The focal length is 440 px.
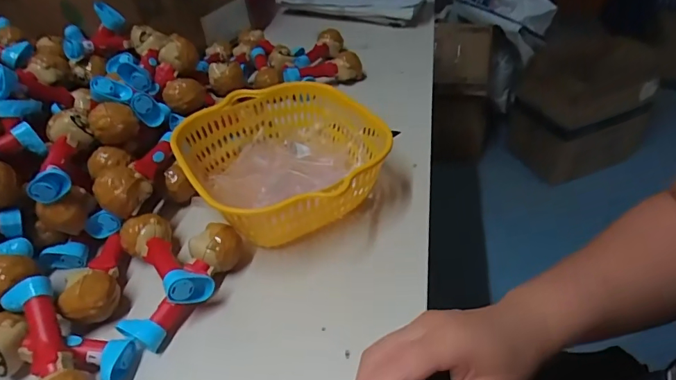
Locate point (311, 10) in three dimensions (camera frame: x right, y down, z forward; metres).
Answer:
(-0.055, -0.367, 0.909)

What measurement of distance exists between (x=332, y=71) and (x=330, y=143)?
185 mm

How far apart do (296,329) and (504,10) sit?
194.3 centimetres

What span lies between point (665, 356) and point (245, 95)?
22.27 inches

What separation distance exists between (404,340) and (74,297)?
265 millimetres

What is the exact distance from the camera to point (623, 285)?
0.334m

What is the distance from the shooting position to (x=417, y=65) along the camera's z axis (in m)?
0.968

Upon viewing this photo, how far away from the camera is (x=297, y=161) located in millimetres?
485

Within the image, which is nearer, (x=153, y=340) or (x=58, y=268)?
(x=153, y=340)

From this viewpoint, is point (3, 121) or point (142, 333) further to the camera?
point (3, 121)

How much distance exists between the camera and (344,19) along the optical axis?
2.867 ft

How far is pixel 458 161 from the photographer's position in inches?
66.17

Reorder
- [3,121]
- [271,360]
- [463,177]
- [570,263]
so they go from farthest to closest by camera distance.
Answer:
[463,177] > [3,121] > [271,360] > [570,263]

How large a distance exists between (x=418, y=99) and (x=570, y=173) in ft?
3.455

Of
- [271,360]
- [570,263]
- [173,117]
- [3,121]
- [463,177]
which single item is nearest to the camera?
[570,263]

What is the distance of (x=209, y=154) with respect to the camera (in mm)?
504

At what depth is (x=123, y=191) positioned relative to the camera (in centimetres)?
40.7

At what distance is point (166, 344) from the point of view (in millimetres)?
368

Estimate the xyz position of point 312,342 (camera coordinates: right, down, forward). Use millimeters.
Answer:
(-24, 142, 415)

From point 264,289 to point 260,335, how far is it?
0.042m

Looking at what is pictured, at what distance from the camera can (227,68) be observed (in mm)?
562

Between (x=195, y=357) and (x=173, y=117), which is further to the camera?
(x=173, y=117)

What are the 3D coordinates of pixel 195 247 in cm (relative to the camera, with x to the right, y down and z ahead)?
(-12.9, 5.2, 40.3)
